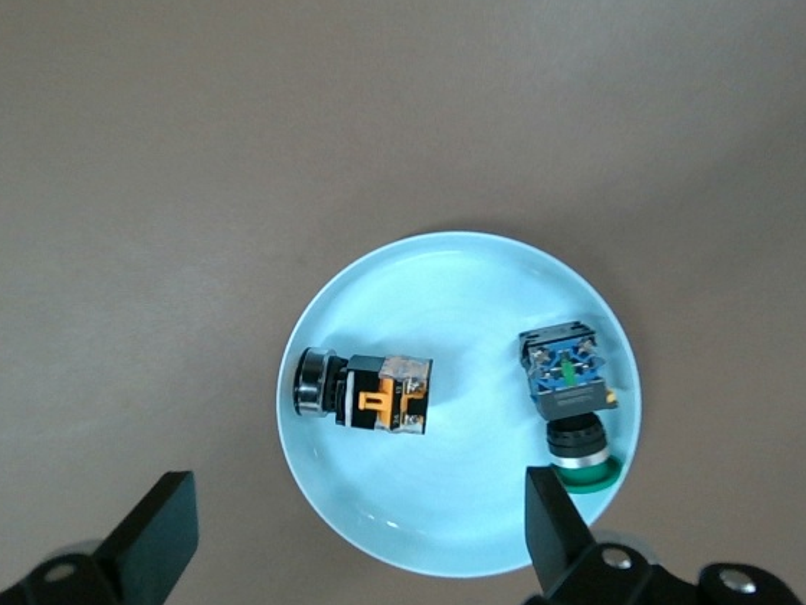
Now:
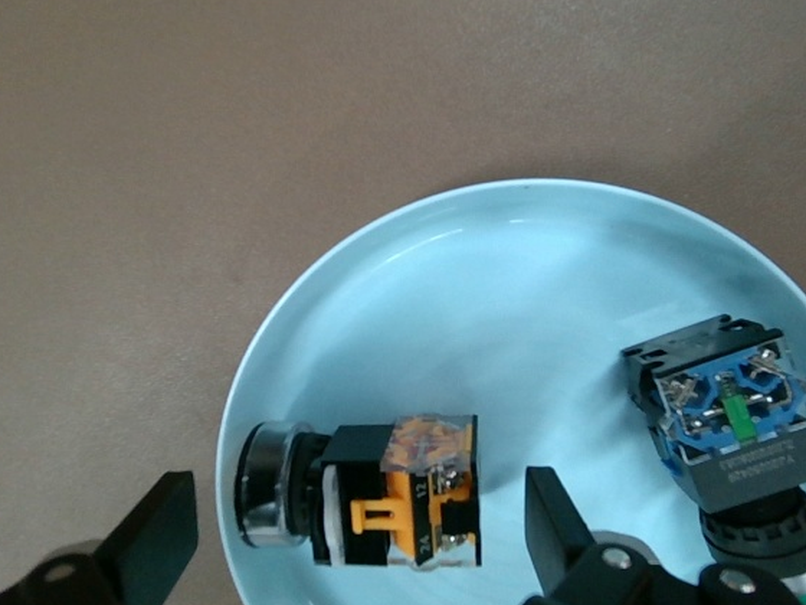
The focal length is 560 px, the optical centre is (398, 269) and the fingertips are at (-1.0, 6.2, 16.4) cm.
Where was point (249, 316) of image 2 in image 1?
[306, 284]
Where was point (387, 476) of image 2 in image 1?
[381, 380]
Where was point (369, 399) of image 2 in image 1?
[371, 342]
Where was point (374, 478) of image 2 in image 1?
[374, 381]
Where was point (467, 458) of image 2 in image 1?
[424, 377]
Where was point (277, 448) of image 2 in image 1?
[319, 362]
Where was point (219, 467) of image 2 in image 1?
[282, 370]
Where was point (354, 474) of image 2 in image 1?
[363, 378]
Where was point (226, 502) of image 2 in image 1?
[286, 390]
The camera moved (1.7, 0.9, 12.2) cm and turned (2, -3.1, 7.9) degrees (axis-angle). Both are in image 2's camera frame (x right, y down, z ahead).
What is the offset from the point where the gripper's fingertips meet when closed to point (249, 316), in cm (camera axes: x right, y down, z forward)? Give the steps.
Match in image 1: (306, 284)
Lens distortion: small
Without the rotation = (306, 284) rotated by (-2, 3.1, -7.9) degrees = (341, 314)
Shift in x = 341 - 249 = 92 px
Pixels from centre = 341 - 398 = -57 px
Depth = (focal length * move right - pixels from centre * move ahead) / shift = (560 * 1.7 - (-57) * 12.2) / 92 = (952 - (-695.4)) / 92 = 1647.4 / 92 = 17.9 cm
Right of the camera = (x - centre x) * depth / focal length = (249 - 398) * 17.9 / 560 = -4.8 cm
Down from the camera = (y - centre y) * depth / focal length = (316 - 269) * 17.9 / 560 = 1.5 cm
Offset = (right, down, depth) - fingertips = (-4.8, 1.5, 17.9) - (-1.0, 6.2, 16.4) = (-3.8, -4.7, 1.5) cm
Between the fingers? no
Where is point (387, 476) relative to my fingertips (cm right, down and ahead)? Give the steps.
Match in image 1: (381, 380)
Lens distortion: small
Without the rotation = (381, 380) rotated by (-2, 3.1, -7.9) degrees = (428, 400)
Shift in y = 400 - 476 = -76 px
Pixels from centre = 400 - 269 = 131 px
Depth = (focal length * move down - pixels from centre * move ahead) / shift = (560 * 0.9 - 131 * 12.2) / (-76) = (504 - 1598.2) / (-76) = -1094.2 / (-76) = 14.4 cm
Right of the camera = (x - centre x) * depth / focal length = (387 - 398) * 14.4 / 560 = -0.3 cm
Down from the camera = (y - centre y) * depth / focal length = (476 - 269) * 14.4 / 560 = 5.3 cm
Offset = (right, down, depth) - fingertips = (-0.3, 5.3, 14.4) - (-1.0, 6.2, 16.4) = (0.7, -0.9, -2.0) cm
Between the fingers? maybe
